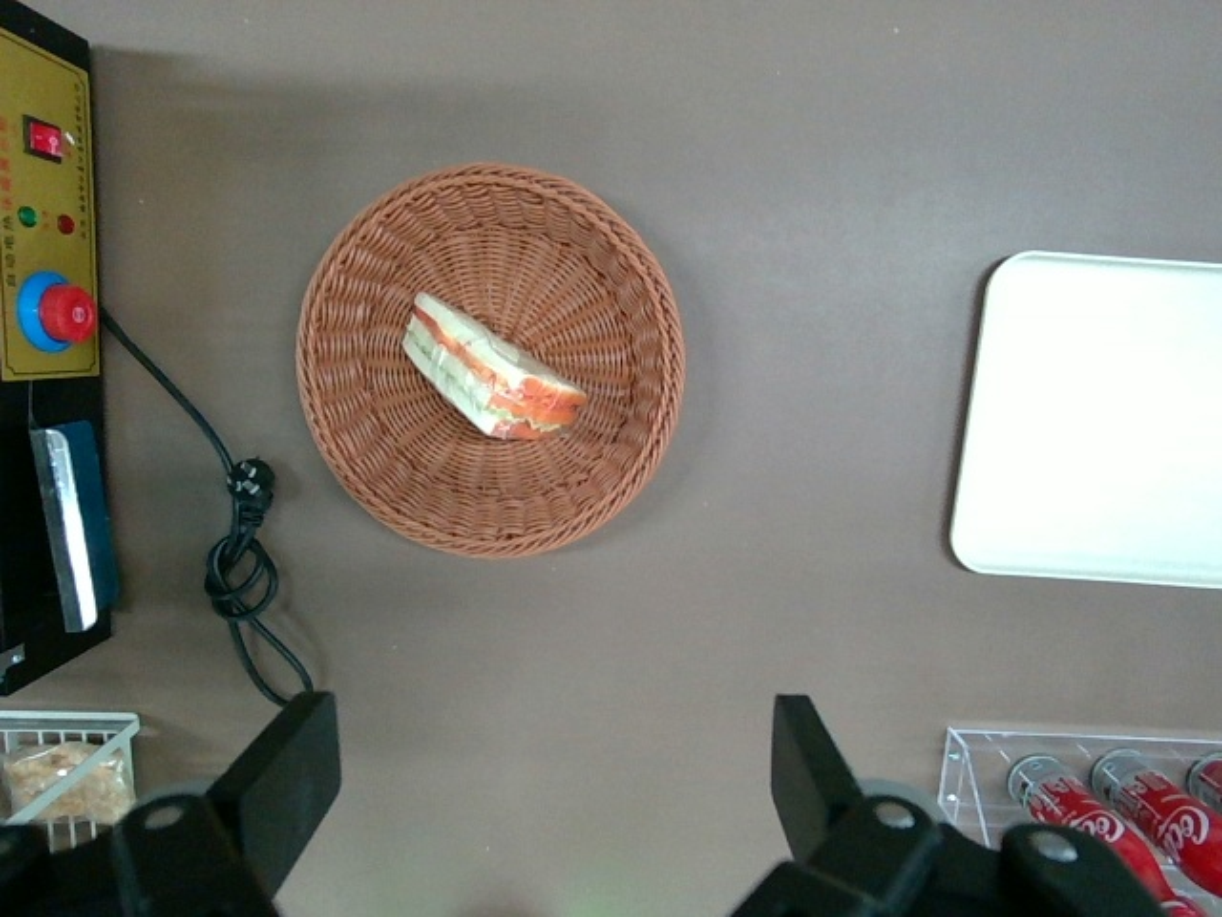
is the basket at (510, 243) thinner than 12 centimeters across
no
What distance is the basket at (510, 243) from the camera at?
roughly 58.0 centimeters
